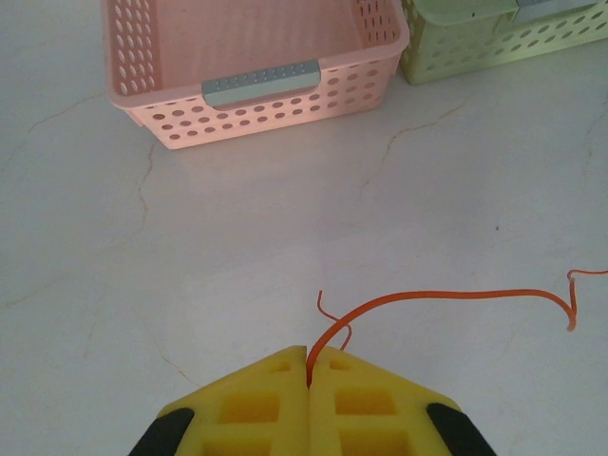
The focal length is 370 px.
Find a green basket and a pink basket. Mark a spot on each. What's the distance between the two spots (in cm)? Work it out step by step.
Green basket: pixel (463, 35), depth ≈ 27.2 cm
Pink basket: pixel (172, 49), depth ≈ 35.6 cm
Gap across the image ≈ 24.5 cm
Depth gap = 35.6 − 27.2 = 8.4 cm
Total distance = √(gap across the image² + depth gap²) = √(24.5² + 8.4²) = 25.9 cm
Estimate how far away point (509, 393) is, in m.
0.255
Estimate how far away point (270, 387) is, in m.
0.072
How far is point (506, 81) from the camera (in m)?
0.327
